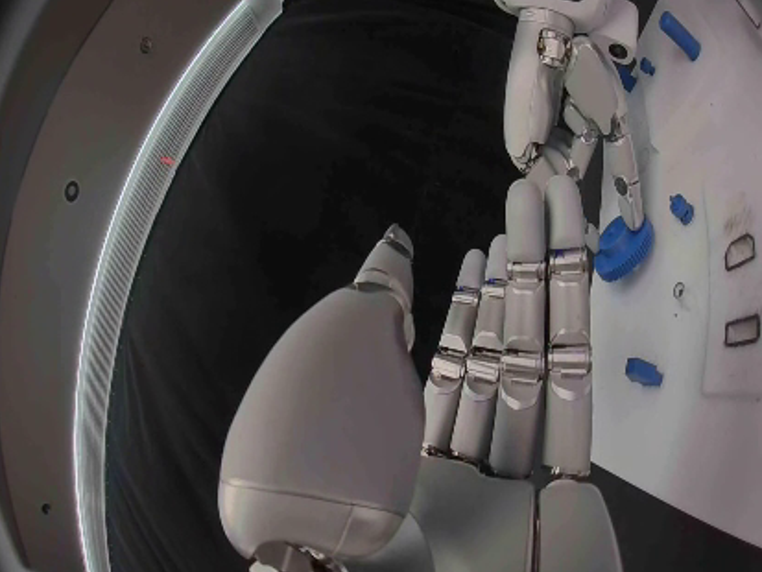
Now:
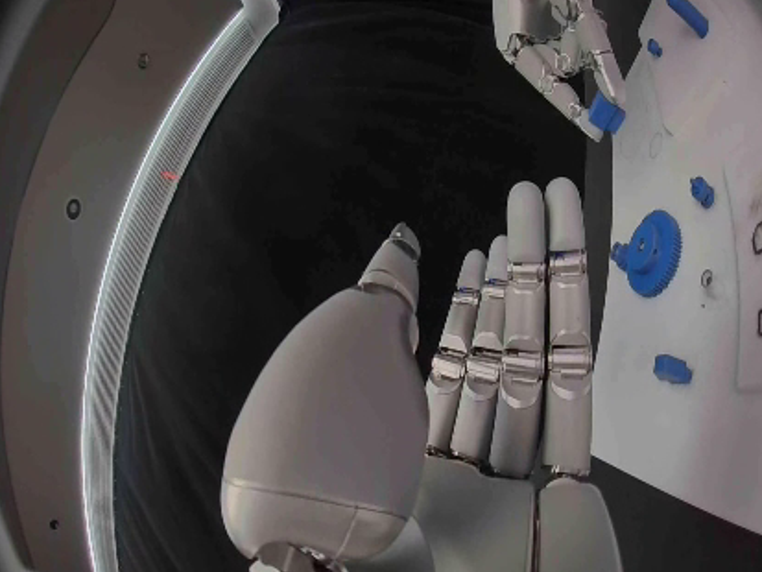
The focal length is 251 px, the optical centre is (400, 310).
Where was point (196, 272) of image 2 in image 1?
[193, 258]
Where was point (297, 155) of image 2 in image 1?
[297, 147]
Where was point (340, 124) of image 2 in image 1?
[341, 118]
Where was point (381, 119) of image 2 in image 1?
[381, 115]
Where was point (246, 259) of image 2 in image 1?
[243, 247]
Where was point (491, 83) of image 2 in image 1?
[491, 87]
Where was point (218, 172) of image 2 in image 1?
[217, 159]
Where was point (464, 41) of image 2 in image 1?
[466, 43]
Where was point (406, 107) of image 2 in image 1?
[407, 105]
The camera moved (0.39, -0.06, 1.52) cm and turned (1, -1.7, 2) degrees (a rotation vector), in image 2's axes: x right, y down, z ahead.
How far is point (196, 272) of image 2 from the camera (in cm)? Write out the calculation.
Same point in image 1: (193, 258)
Lens distortion: too large to triangulate
Depth ≈ 70.9 cm
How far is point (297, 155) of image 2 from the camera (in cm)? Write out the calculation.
Same point in image 1: (297, 147)
Lens distortion: too large to triangulate
Depth ≈ 70.9 cm
